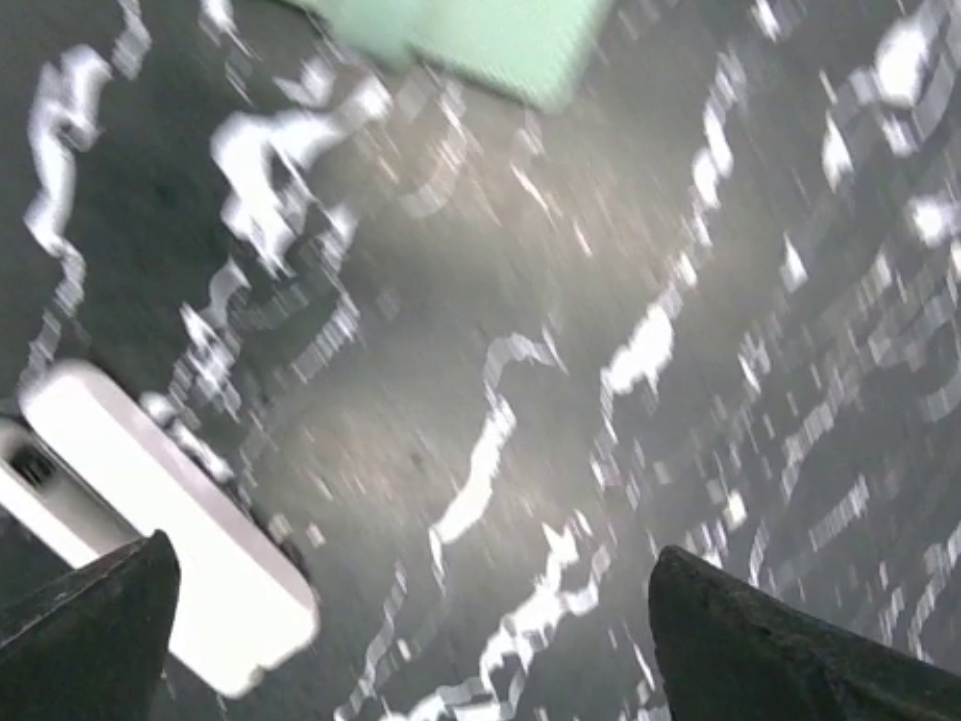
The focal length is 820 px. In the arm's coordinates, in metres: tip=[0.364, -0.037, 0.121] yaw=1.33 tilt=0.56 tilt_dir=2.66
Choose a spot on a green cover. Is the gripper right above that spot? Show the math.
Green cover: at (509, 19)
Going straight down, the gripper lands at: (361, 407)
Offset right in the image ≈ 0.039 m
Offset up in the image ≈ 0.105 m
Image right, in the arm's axes = (cos(yaw), sin(yaw)) = (cos(1.33), sin(1.33)) = (0.238, 0.971)
Image up, in the arm's axes = (-sin(yaw), cos(yaw)) = (-0.971, 0.238)
Move = offset right × image right + offset up × image up = 0.039 × (0.238, 0.971) + 0.105 × (-0.971, 0.238) = (-0.093, 0.063) m
New position = tip + move = (0.364, -0.037) + (-0.093, 0.063) = (0.271, 0.026) m
Length of the move = √((-0.093)² + 0.063²) = 0.112 m
Lined up (within 0.02 m)? 0.112 ≥ 0.02, so no
